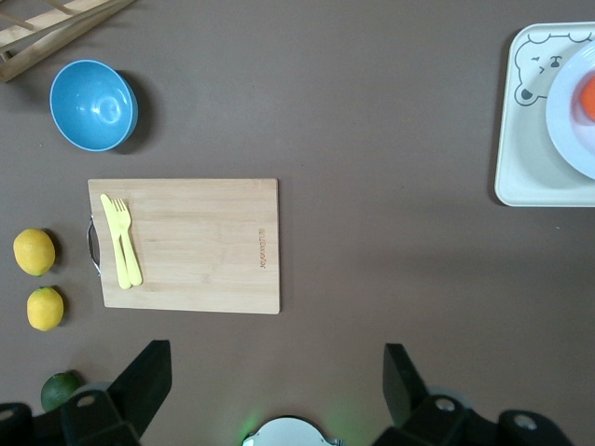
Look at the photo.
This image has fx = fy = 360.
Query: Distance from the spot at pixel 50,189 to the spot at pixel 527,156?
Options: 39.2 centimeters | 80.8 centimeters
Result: 80.8 centimeters
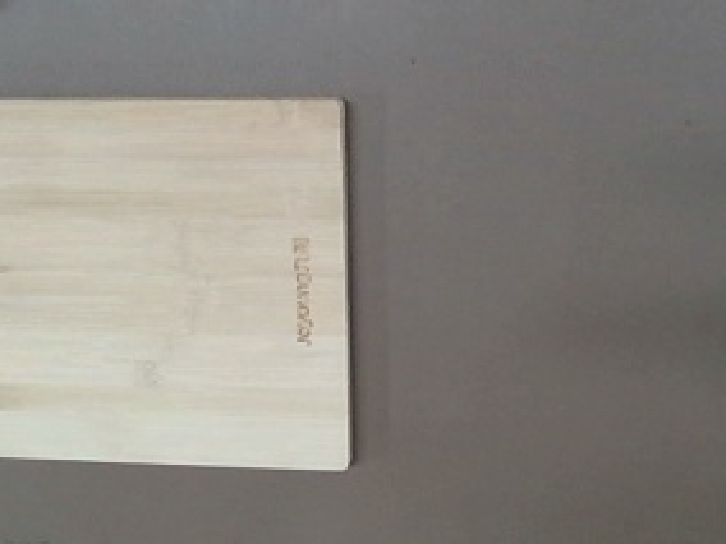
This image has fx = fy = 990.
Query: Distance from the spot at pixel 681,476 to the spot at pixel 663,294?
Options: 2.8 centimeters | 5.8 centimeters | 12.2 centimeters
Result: 12.2 centimeters
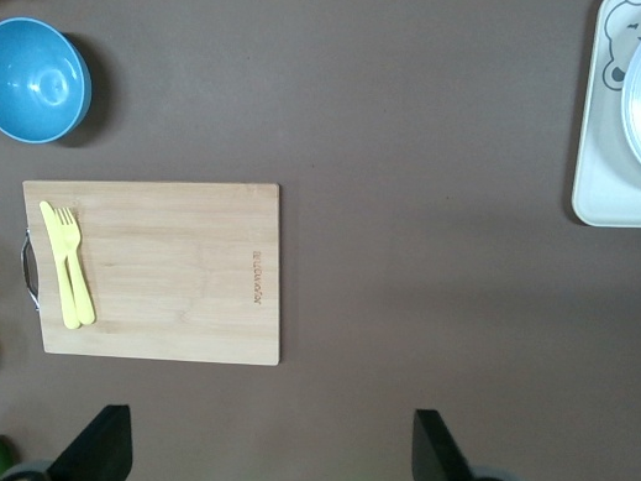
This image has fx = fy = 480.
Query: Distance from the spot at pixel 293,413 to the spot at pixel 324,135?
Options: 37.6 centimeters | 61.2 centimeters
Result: 37.6 centimeters
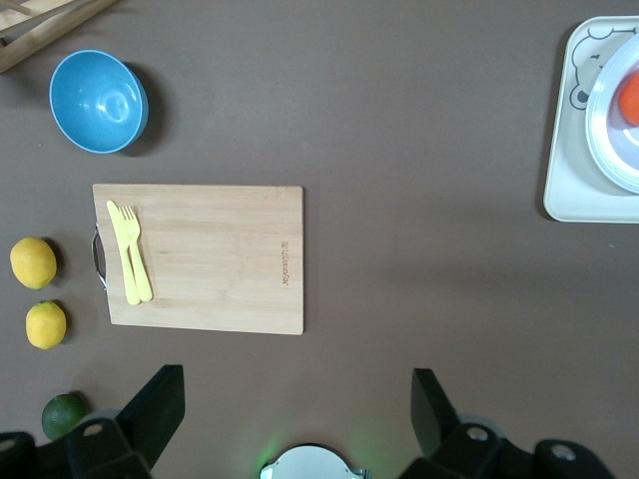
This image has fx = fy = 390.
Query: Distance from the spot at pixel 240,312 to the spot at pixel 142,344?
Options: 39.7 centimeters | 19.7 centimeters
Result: 19.7 centimeters
